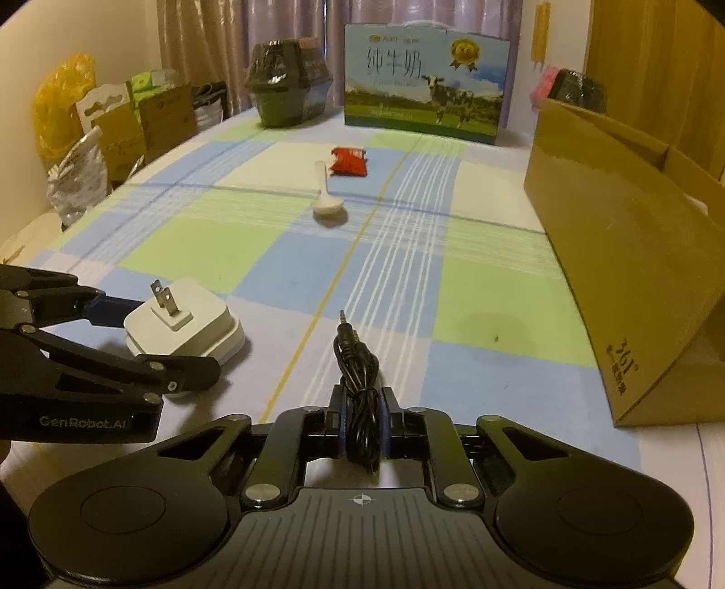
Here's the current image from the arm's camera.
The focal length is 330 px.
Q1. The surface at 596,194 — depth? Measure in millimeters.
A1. 198 millimeters.

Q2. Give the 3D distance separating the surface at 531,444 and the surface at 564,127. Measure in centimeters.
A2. 30.5 centimeters.

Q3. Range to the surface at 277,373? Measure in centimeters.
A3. 18.9 centimeters.

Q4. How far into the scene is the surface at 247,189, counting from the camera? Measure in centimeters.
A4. 36.8 centimeters.

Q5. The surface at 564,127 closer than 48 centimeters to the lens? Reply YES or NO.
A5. YES.

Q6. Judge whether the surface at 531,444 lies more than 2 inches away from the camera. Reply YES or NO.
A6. YES.

